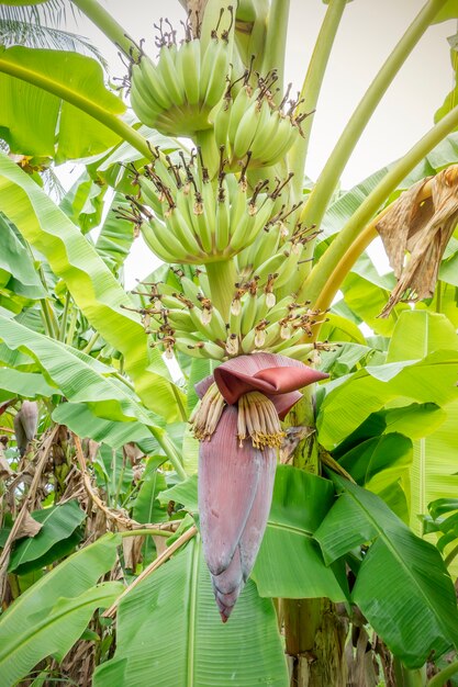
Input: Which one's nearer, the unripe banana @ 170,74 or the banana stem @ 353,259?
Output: the unripe banana
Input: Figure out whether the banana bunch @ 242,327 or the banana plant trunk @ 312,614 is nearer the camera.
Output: the banana bunch
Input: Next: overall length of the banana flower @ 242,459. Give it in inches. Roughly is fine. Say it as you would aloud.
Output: twelve inches
